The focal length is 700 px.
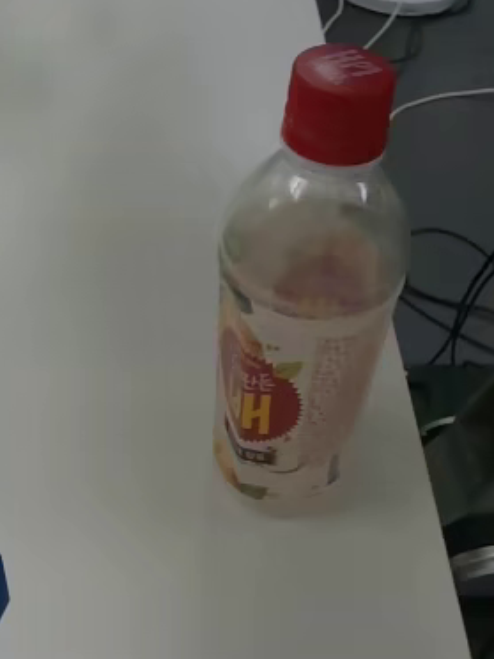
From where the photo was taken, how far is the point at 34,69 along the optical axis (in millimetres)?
605

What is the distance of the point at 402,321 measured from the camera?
4.807 feet

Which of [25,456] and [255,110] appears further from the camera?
[255,110]

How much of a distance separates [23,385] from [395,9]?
2.32 meters

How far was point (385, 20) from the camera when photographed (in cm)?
235.8

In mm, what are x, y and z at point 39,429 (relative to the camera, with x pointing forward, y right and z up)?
(366, -109, -53)

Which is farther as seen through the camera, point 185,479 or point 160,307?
point 160,307

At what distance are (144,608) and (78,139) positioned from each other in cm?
36.7

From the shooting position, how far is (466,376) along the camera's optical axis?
107.4 cm

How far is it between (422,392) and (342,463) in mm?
757

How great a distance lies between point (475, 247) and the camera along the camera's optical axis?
1632mm

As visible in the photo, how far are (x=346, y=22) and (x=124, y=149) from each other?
6.747ft

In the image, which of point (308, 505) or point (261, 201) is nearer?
point (261, 201)

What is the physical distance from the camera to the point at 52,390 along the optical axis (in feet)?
1.26

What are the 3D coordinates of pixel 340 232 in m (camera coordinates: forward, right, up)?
(0.221, 0.030, 0.030)

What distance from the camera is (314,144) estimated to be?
0.20 metres

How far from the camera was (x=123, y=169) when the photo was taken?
519 millimetres

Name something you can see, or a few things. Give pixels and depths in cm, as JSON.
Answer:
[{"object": "bottle", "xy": [308, 316], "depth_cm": 23.3}]
